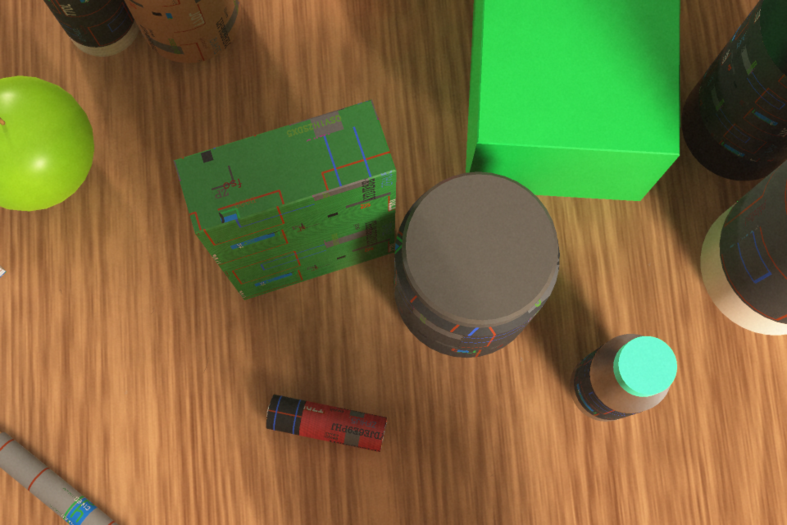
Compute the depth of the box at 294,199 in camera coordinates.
50.1 cm
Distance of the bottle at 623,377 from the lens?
54.7 cm
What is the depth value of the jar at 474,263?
55.5 cm
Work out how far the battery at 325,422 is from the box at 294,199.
18.1 cm
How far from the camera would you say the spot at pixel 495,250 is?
55.7 cm
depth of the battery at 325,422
63.3 cm
